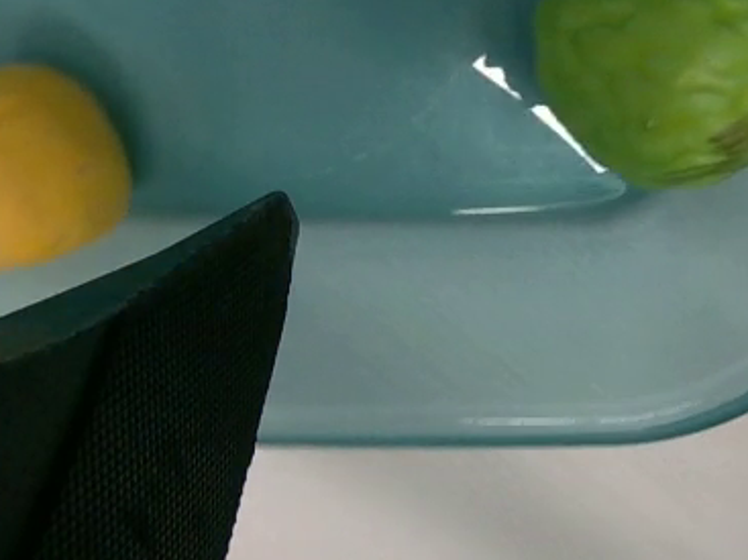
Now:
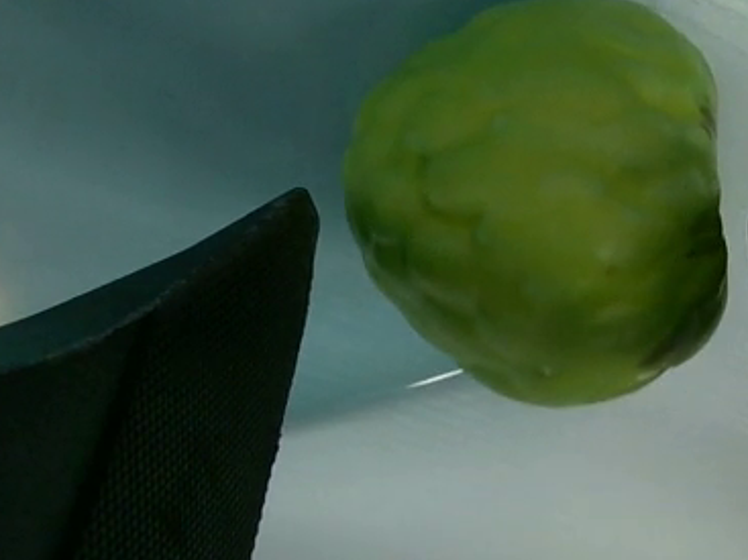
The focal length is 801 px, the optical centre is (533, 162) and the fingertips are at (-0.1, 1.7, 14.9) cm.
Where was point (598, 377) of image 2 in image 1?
[683, 138]
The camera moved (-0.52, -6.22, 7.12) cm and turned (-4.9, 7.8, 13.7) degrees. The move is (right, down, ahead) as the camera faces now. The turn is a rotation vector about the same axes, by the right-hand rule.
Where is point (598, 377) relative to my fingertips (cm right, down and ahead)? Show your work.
In image 1: (683, 138)
Lens distortion: small
Corrected for the turn = (683, 138) rotated by (4.9, -7.8, -13.7) degrees = (556, 49)
Shift in y = 49 - 377 = -328 px
Pixels from centre = 49 - 162 = -113 px
Depth = (focal length * move down - pixels from centre * move ahead) / shift = (801 * (-6.22) - (-113) * 7.12) / (-328) = (-4982.22 - (-804.56)) / (-328) = -4177.66 / (-328) = 12.7 cm
Right of the camera = (x - centre x) * depth / focal length = (598 - 533) * 12.7 / 801 = 1.0 cm
Down from the camera = (y - centre y) * depth / focal length = (377 - 162) * 12.7 / 801 = 3.4 cm
From the fingertips = (right, down, depth) - fingertips = (1.0, 3.4, 12.7) - (-0.1, 1.7, 14.9) = (1.1, 1.7, -2.2) cm
Would closing now pinch that exact spot? maybe
